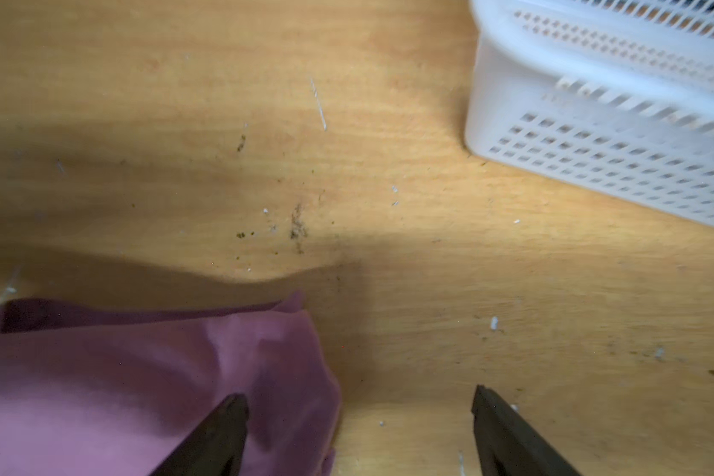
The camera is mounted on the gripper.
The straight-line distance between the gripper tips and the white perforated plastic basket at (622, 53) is 0.390 m.
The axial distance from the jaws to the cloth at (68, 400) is 0.023 m.
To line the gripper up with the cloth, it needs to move 0.128 m to the left.
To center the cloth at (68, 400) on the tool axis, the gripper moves 0.128 m to the left and 0.028 m down.
